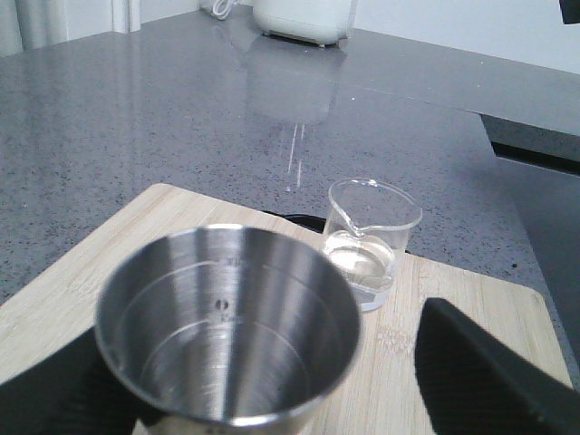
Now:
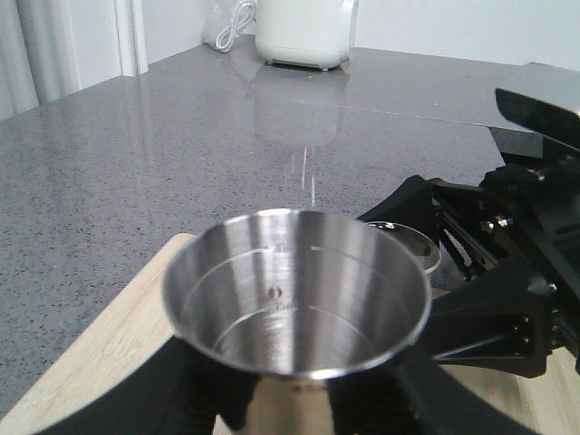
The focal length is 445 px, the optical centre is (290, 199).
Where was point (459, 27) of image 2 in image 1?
[459, 16]
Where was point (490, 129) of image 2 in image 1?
[481, 116]
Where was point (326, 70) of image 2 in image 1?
[323, 46]
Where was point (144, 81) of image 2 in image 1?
[135, 38]
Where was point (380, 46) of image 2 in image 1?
[379, 29]
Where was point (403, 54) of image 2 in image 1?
[402, 40]
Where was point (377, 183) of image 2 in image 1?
[364, 156]
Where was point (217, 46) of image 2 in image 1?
[214, 12]
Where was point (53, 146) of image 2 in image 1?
[34, 91]
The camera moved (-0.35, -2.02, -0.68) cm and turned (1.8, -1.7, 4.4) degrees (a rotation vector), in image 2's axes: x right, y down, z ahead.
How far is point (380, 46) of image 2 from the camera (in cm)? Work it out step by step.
Match in image 1: (379, 29)
Lens distortion: small
With the camera's turn undone = (379, 29) rotated by (-1.8, 1.7, -4.4) degrees = (379, 37)
Parallax in y = 37 - 46 = -9 px, too small to triangulate
Depth by eye ≈ 122.7 cm
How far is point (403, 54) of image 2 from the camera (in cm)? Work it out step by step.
Match in image 1: (402, 40)
Lens distortion: small
With the camera's turn undone = (402, 40) rotated by (-1.8, 1.7, -4.4) degrees = (403, 46)
Parallax in y = 46 - 54 = -8 px, too small to triangulate
Depth by eye ≈ 121.0 cm
